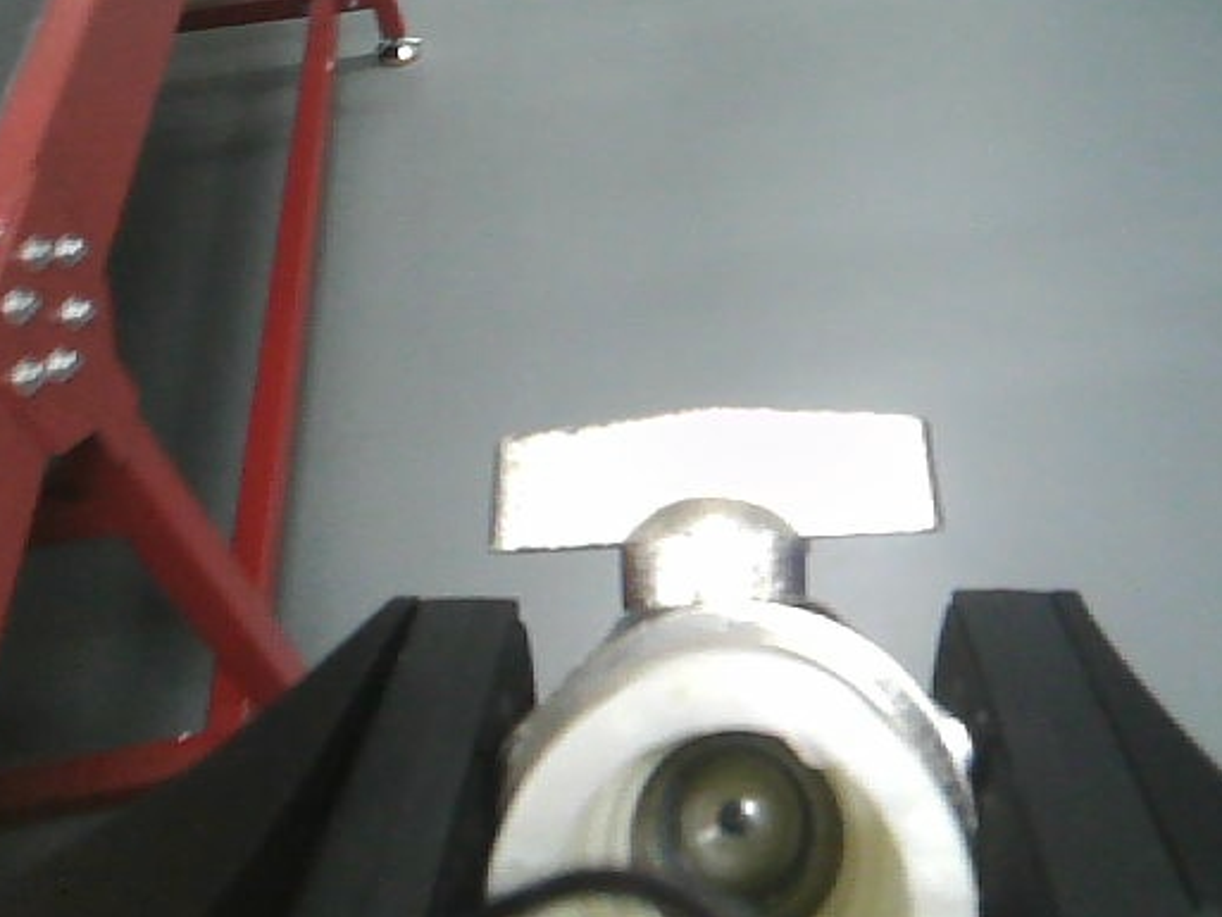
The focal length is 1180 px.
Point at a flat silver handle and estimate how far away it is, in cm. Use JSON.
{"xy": [718, 482], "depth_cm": 24.3}
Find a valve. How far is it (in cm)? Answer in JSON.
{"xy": [744, 765], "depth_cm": 12.5}
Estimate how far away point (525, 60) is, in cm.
203.1
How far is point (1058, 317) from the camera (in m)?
1.57
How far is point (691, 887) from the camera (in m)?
0.12
